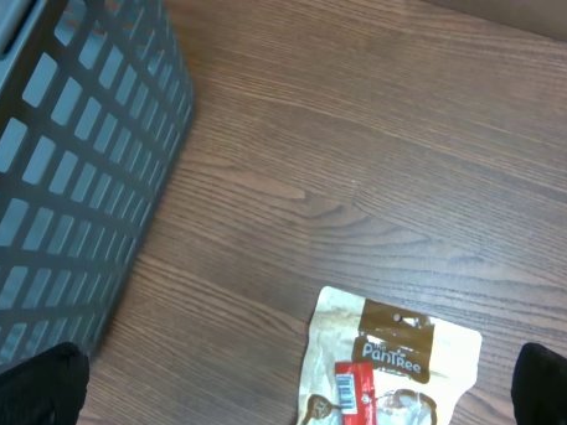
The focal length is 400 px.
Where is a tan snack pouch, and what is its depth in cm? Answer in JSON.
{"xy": [392, 358], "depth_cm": 36.0}
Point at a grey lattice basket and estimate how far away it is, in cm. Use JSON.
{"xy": [25, 210], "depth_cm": 21.6}
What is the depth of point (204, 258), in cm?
41.4
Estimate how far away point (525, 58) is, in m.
0.429
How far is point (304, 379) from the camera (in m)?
0.378
